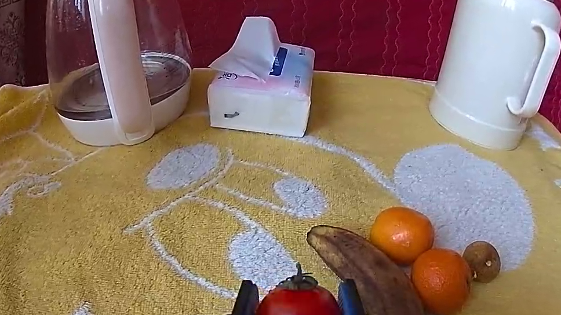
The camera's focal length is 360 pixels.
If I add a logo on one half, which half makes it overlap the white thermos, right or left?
right
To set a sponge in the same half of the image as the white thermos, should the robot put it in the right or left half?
right
